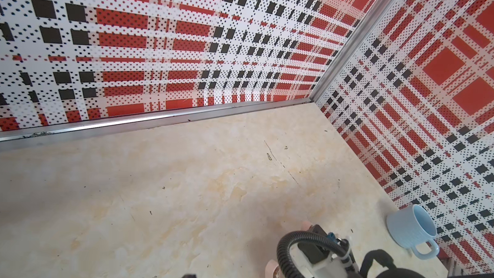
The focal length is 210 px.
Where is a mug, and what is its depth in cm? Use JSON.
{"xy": [402, 228], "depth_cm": 59.2}
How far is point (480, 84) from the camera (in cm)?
55.7
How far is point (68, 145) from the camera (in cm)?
34.6
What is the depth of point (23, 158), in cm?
30.8
